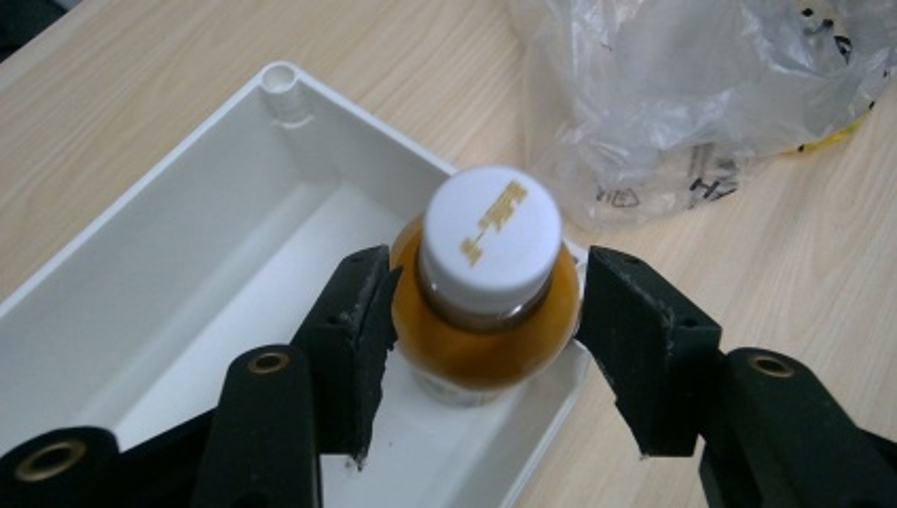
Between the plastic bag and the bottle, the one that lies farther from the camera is the plastic bag.
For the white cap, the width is 2.8 centimetres.
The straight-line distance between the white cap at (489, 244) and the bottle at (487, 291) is 1.0 centimetres.
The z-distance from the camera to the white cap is 9.4 centimetres.
